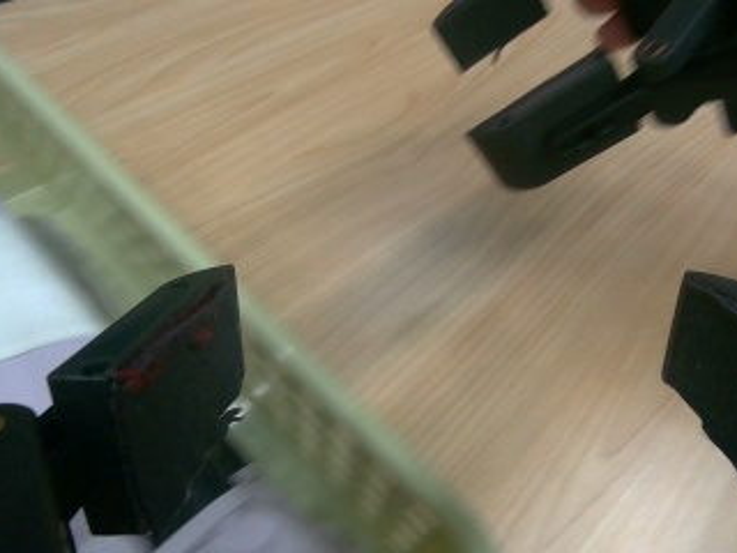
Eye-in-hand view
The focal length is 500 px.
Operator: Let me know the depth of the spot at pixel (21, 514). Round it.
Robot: That's 5 cm.
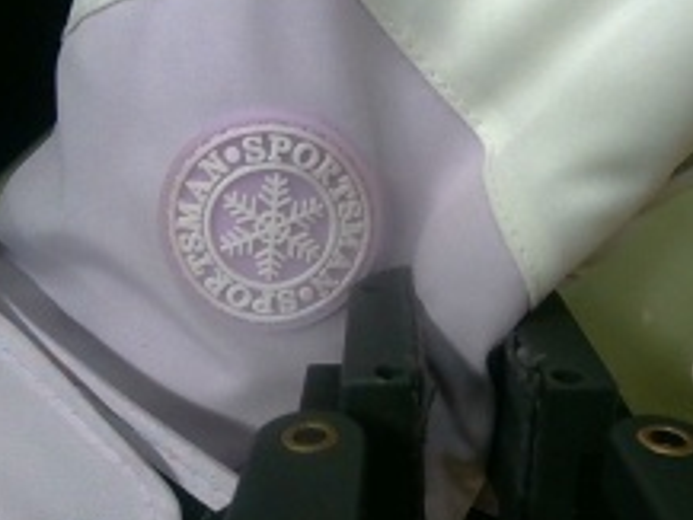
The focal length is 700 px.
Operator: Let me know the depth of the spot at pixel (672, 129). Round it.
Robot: That's 8 cm.
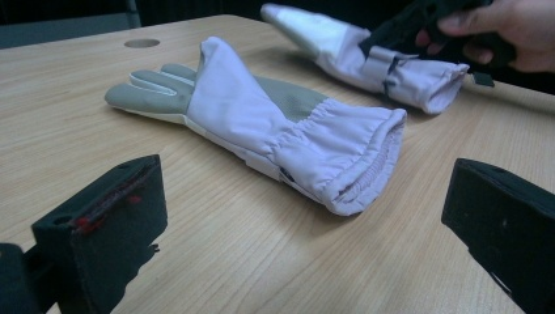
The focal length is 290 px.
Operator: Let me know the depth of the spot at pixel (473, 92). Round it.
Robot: That's 34 cm.
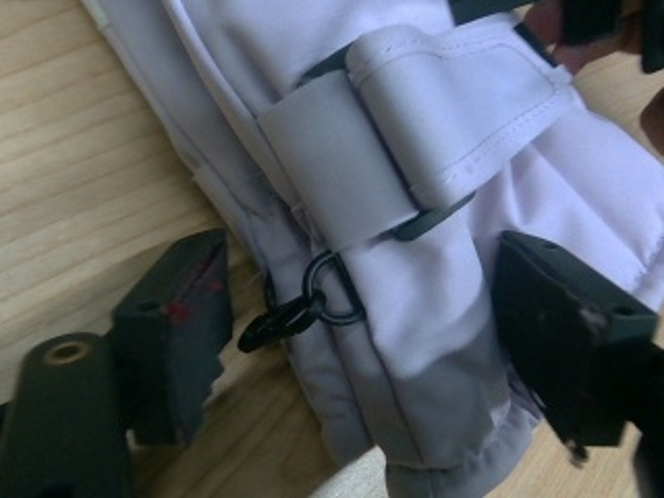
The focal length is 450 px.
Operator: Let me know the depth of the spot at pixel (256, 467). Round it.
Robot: That's 10 cm.
